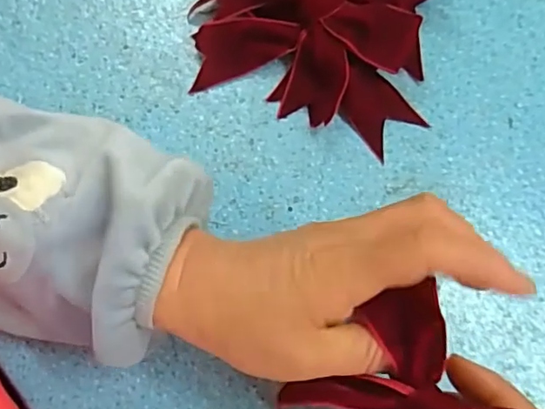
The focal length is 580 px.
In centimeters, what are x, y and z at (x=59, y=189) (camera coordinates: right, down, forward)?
(-9.8, -0.7, 25.8)

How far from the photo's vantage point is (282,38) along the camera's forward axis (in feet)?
1.18

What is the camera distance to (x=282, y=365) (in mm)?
244

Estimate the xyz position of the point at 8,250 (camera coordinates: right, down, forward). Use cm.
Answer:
(-11.9, 2.0, 25.1)

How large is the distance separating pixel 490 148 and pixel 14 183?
0.27 m

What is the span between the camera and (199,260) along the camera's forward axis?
25.9 cm

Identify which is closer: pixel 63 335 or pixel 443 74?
pixel 63 335

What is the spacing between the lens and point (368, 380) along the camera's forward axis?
25.2cm

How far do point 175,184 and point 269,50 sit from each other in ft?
0.45

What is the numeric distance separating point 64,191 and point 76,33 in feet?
0.52

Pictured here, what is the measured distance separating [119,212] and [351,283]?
101mm

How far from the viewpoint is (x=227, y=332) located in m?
0.26

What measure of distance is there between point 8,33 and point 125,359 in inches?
9.14

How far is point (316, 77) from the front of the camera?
0.36 m

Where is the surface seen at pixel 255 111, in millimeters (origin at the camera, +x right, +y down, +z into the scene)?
(-12, -58, 362)

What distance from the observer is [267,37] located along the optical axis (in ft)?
1.18

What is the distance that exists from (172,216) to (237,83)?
13.2 centimetres

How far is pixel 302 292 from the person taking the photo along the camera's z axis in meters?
0.23

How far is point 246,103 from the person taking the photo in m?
0.36
